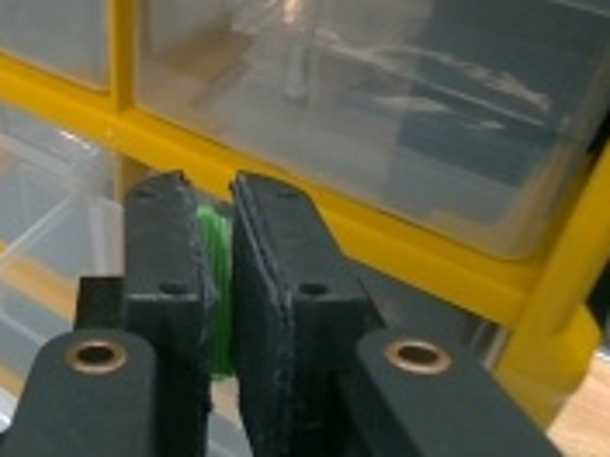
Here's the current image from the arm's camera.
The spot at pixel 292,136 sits 0.199 metres from the camera.
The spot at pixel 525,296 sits 0.184 metres from the camera.
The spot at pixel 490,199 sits 0.184 metres from the camera.
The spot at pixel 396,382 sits 0.070 metres from the camera.
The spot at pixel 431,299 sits 0.201 metres from the camera.
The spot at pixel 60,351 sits 0.069 metres from the camera.
